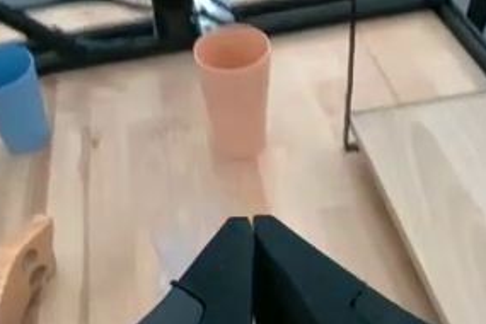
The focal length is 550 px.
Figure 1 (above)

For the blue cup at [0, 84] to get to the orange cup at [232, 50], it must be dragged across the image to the right.
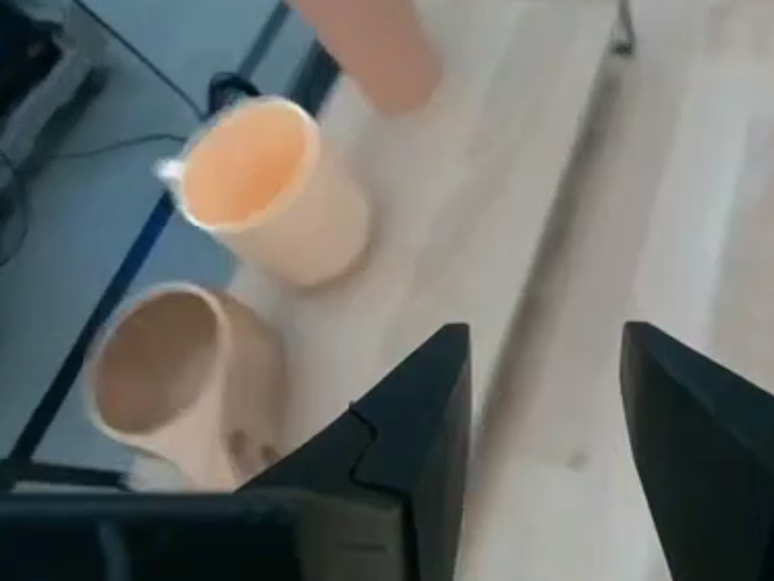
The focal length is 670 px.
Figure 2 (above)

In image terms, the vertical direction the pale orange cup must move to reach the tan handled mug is down.
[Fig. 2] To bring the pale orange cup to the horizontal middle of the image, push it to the right.
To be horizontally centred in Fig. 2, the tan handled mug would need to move right.
